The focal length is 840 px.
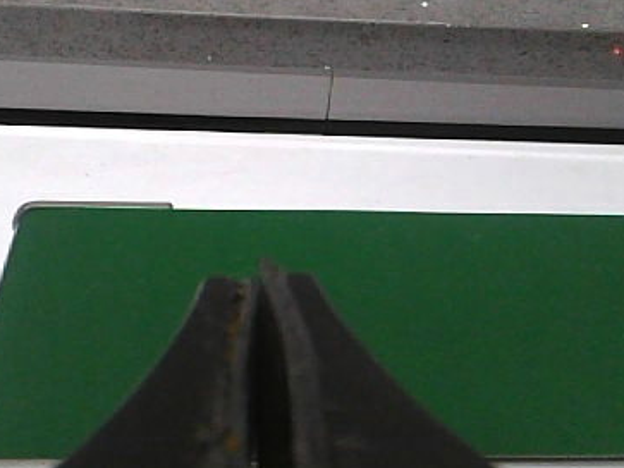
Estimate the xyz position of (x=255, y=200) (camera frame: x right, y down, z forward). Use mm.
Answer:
(-38, -22, 563)

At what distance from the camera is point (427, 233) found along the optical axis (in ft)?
1.454

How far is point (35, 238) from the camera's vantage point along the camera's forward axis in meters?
0.409

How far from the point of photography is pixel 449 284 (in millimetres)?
414

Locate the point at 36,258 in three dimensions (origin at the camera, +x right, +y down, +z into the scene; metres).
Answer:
(-0.131, 0.012, 0.397)

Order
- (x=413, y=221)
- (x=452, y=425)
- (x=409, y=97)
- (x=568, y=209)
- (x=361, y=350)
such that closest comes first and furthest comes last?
(x=361, y=350), (x=452, y=425), (x=413, y=221), (x=568, y=209), (x=409, y=97)

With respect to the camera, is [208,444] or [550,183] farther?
[550,183]

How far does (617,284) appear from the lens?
424mm

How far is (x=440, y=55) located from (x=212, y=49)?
162 millimetres

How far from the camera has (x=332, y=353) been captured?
3.79 inches

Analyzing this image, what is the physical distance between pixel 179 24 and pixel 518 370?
1.082 feet

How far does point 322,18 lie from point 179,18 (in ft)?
0.324

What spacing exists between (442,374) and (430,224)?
0.339ft

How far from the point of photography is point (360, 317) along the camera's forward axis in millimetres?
391

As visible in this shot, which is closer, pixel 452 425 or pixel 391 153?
pixel 452 425

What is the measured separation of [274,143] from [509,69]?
6.97 inches

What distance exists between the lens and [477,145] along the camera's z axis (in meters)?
0.639

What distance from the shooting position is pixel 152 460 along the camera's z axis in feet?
0.238

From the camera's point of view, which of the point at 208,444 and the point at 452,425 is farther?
the point at 452,425

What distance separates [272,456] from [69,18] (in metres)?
0.515

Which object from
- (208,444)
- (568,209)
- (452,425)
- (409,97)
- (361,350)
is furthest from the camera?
(409,97)

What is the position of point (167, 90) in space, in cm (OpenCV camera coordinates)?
(-10.5, -10.4, 60.4)

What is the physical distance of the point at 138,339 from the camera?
0.365m
